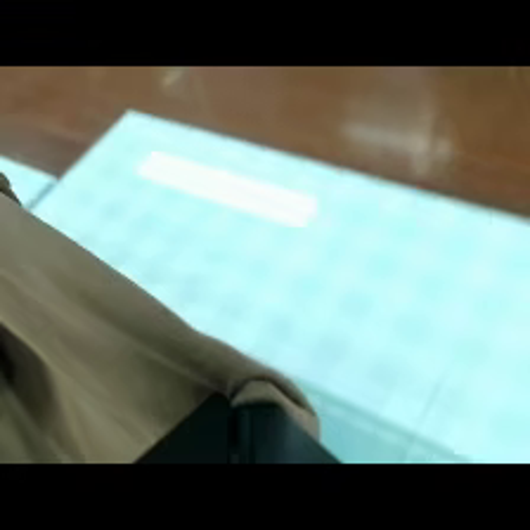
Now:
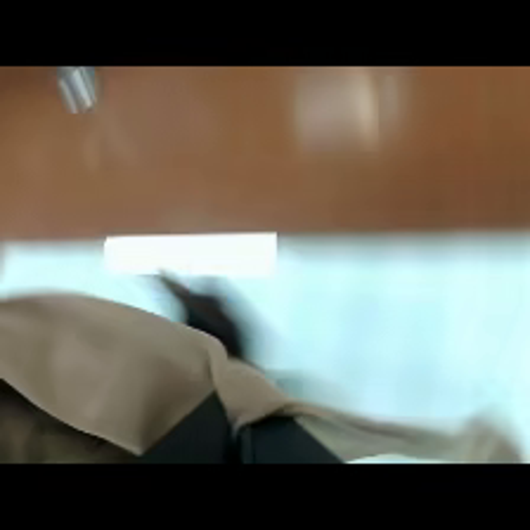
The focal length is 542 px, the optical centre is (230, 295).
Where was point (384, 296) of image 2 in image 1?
[474, 223]
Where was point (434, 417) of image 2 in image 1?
[492, 326]
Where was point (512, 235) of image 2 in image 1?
out of view
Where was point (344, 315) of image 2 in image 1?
[433, 229]
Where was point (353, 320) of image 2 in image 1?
[441, 235]
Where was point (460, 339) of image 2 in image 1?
out of view
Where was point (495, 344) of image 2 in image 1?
out of view
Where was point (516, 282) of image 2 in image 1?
out of view
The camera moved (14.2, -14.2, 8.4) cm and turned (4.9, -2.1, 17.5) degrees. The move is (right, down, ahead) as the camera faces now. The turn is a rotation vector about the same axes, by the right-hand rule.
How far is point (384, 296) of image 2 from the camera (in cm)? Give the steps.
Same point in image 1: (474, 223)
Lens distortion: small
Without the rotation = (474, 223) rotated by (-4.9, 2.1, -17.5) degrees = (468, 195)
Parallax in y = 195 - 296 = -101 px
Pixels from centre = 195 - 295 = -100 px
Depth = (focal length * move down - pixels from centre * move ahead) / parallax = (542 * (-14.2) - (-100) * 8.4) / (-101) = (-7696.4 - (-840)) / (-101) = -6856.4 / (-101) = 67.9 cm
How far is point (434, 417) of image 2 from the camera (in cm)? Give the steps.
Same point in image 1: (492, 326)
Lens distortion: small
Without the rotation = (492, 326) rotated by (-4.9, 2.1, -17.5) degrees = (522, 288)
Parallax in y = 288 - 417 = -129 px
Pixels from centre = 288 - 295 = -7 px
Depth = (focal length * move down - pixels from centre * move ahead) / parallax = (542 * (-14.2) - (-7) * 8.4) / (-129) = (-7696.4 - (-58.8)) / (-129) = -7637.6 / (-129) = 59.2 cm
